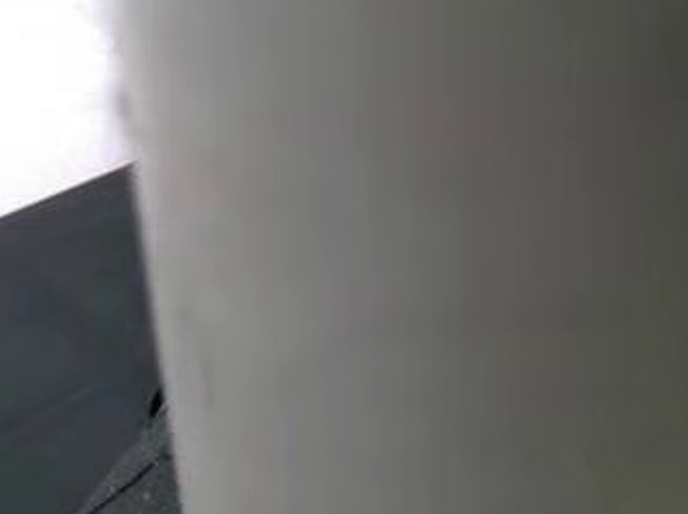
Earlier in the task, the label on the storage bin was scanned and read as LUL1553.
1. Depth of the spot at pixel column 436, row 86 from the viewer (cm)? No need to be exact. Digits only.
4
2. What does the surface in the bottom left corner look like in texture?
Dark grey and speckled
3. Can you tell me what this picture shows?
A blurry, plain grey surface fills most of the view, with a dark grey area and a bright white patch to its left.
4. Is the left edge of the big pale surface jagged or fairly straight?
Fairly straight
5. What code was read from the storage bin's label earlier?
The storage bin's label was read as LUL1553.
